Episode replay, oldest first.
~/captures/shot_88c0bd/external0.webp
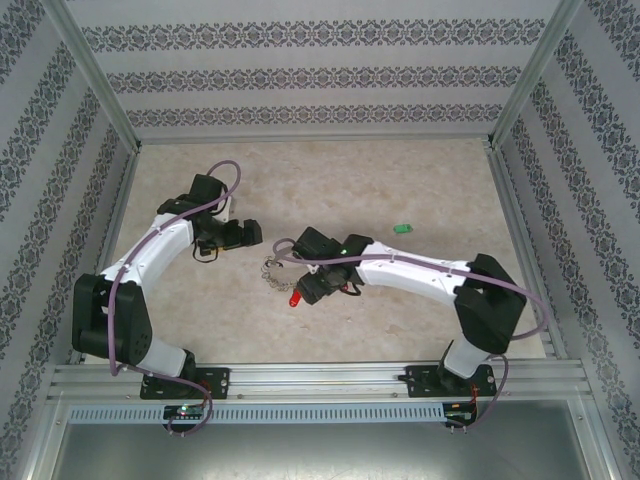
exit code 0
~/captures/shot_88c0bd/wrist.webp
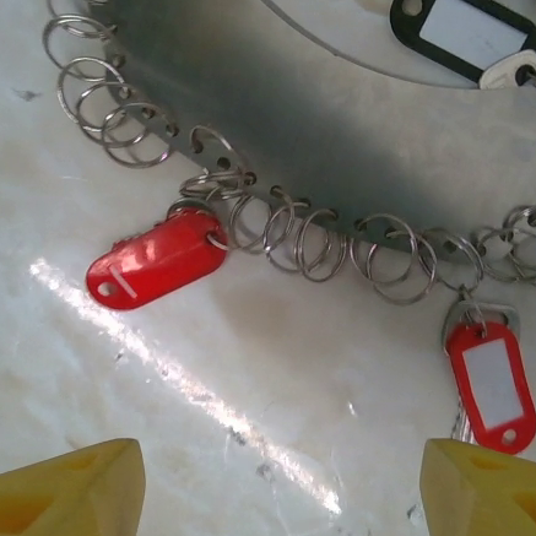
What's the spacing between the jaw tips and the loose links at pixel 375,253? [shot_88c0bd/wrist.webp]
9 cm.
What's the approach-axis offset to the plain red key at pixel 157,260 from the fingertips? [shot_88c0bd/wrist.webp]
8 cm.
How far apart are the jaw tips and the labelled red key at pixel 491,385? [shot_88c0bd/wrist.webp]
10 cm.
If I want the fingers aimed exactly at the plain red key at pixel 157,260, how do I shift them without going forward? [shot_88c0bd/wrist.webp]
4 cm left / 1 cm up.
